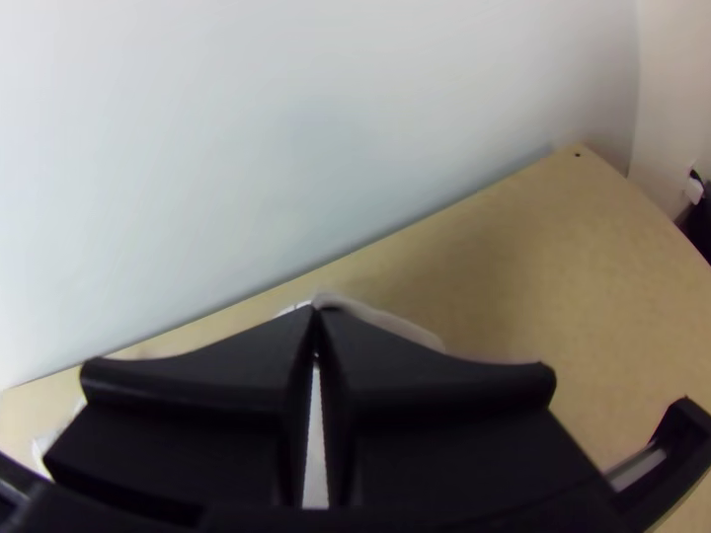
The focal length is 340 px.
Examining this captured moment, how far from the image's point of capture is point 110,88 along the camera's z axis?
19.9 centimetres

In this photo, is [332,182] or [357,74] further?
[332,182]

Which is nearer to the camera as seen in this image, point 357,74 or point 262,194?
point 357,74

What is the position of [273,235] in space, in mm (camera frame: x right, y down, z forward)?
(-88, -33, 357)

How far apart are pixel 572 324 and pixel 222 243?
342 mm

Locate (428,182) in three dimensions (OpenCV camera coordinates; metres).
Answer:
(0.082, -0.092, 0.366)

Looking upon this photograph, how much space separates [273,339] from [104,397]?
0.039 m

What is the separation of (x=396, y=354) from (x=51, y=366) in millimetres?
658

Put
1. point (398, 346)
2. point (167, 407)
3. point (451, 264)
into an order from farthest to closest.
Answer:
1. point (451, 264)
2. point (398, 346)
3. point (167, 407)

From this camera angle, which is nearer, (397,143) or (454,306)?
(454,306)

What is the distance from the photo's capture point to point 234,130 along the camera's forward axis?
0.267 metres

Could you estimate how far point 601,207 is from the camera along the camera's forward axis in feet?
0.880

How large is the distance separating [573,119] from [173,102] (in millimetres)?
487

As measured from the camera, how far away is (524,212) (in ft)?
0.995

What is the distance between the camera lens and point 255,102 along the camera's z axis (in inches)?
10.03

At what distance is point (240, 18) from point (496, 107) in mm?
278

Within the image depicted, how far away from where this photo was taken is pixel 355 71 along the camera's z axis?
261mm

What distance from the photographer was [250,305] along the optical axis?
1.163ft

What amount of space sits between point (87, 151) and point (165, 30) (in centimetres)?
13.6

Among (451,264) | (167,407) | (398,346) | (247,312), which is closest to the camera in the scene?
(167,407)

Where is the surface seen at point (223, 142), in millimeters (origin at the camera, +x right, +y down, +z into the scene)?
(-116, -109, 271)

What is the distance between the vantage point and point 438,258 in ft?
1.018

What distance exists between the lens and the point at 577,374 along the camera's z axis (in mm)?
203
